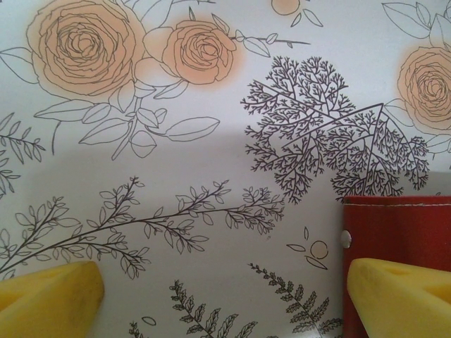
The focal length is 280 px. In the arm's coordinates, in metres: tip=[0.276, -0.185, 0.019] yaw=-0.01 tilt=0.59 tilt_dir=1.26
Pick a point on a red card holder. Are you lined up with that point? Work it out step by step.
Red card holder: pixel (406, 230)
Where the gripper would land: (228, 264)
Gap right in the picture ≈ 0.060 m
Gap up in the picture ≈ 0.012 m
Picture right, in the arm's axes = (cos(yaw), sin(yaw)) = (cos(-0.01), sin(-0.01)) = (1.000, -0.010)
Picture up, in the arm's axes = (-sin(yaw), cos(yaw)) = (0.010, 1.000)
Move = gap right × picture right + gap up × picture up = 0.060 × (1.000, -0.010) + 0.012 × (0.010, 1.000) = (0.060, 0.011) m
Goal = tip + move = (0.276, -0.185) + (0.060, 0.011) = (0.336, -0.174) m
Distance to move = √(0.060² + 0.011²) = 0.061 m
Lined up (within 0.02 m)? 0.061 ≥ 0.02, so no
